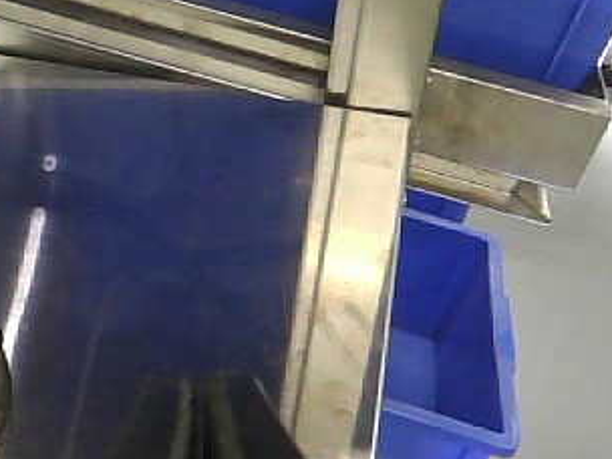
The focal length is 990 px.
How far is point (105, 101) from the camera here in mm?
653

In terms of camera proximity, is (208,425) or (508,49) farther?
(508,49)

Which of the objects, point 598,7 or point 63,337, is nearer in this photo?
point 63,337

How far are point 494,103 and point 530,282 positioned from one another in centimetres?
114.9

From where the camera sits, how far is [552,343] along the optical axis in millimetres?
1721

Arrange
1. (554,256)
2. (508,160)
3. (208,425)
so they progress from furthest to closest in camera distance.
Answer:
(554,256)
(508,160)
(208,425)

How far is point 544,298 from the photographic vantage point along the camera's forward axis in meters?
1.807

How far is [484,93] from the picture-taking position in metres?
0.730

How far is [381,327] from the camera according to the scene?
50.4 cm

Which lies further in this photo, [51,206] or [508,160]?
[508,160]

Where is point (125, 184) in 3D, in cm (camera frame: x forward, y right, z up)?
(57.8, -10.5, 2.7)

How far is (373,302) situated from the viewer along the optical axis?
0.515 m

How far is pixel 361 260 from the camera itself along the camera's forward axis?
544 mm

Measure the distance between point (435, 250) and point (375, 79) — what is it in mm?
899

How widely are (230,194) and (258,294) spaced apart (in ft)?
0.303

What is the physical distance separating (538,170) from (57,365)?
0.430 meters

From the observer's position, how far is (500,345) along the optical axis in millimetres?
1383

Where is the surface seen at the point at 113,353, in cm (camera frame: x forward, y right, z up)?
(46.2, -9.0, -5.8)

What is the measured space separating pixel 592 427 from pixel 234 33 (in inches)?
42.73

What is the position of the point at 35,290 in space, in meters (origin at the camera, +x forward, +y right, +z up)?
(0.490, -0.135, -0.031)

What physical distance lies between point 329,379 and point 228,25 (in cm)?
33.5

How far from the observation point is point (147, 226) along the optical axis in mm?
547

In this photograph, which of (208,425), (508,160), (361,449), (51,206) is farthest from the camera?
(508,160)
